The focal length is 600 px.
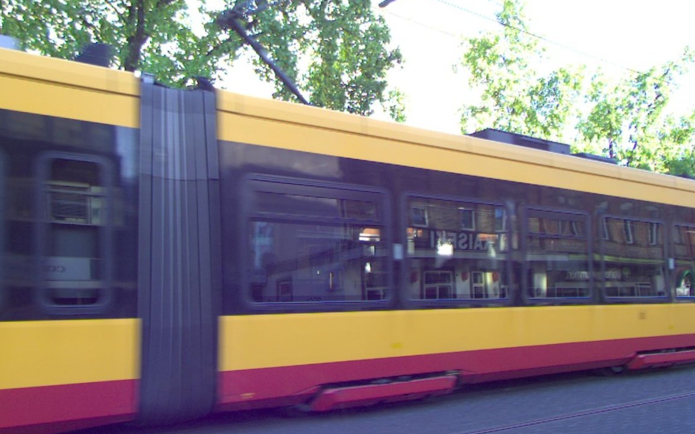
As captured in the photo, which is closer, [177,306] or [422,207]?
[177,306]

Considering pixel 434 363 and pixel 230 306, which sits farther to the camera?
pixel 434 363

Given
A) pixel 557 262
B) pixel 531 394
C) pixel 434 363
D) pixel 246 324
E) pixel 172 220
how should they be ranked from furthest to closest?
pixel 557 262 > pixel 531 394 > pixel 434 363 > pixel 246 324 > pixel 172 220

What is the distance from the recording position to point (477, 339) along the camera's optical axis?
7.58 meters

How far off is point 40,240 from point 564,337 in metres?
7.04

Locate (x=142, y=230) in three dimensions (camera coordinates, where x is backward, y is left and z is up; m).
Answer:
(-5.42, 1.90, -0.12)

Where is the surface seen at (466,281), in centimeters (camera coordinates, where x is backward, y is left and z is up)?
(-779, -152, -81)

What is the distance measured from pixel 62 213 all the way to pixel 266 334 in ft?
7.48

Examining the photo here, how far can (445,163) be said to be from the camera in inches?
295

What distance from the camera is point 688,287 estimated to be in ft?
35.1

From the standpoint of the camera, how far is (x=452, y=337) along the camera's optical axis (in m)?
7.29

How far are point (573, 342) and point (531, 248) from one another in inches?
62.4

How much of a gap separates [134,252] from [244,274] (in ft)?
3.56

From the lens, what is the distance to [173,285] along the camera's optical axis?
5.18 m

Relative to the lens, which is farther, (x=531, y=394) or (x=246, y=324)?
(x=531, y=394)

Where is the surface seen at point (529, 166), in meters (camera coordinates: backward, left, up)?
(-8.48, -2.47, 0.64)

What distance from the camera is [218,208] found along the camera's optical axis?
18.6ft

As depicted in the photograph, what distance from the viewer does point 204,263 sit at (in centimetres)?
551

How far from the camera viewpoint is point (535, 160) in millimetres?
8539

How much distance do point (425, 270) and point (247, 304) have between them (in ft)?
7.62

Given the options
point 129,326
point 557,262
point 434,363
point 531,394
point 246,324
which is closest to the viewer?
point 129,326

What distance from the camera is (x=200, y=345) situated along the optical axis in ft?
17.6

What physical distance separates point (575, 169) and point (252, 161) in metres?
5.28
